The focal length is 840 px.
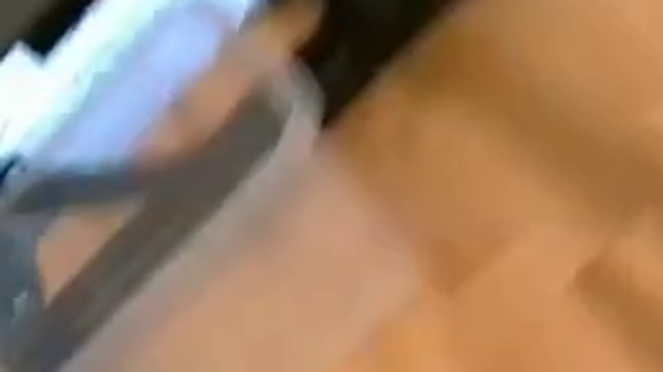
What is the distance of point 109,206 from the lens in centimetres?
55.5

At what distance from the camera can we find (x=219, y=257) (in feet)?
1.21

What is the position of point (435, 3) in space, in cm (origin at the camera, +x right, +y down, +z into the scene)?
(6.6, -11.9, 59.0)

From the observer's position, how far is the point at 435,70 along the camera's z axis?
563mm

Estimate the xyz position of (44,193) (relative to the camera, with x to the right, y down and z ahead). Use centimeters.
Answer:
(-18.5, 0.4, 52.2)

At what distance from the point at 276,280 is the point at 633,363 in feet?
0.56

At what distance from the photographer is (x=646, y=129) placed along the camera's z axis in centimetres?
44.8

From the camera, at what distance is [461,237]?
18.88 inches

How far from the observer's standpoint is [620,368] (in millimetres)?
387

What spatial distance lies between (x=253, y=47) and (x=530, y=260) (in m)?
0.18

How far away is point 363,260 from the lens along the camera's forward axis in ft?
1.52

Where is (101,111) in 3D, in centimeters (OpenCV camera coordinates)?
(-14.7, -4.7, 52.6)

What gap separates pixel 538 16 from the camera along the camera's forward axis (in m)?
0.54

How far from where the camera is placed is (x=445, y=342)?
44.7 centimetres

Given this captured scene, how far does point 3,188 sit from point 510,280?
1.028ft
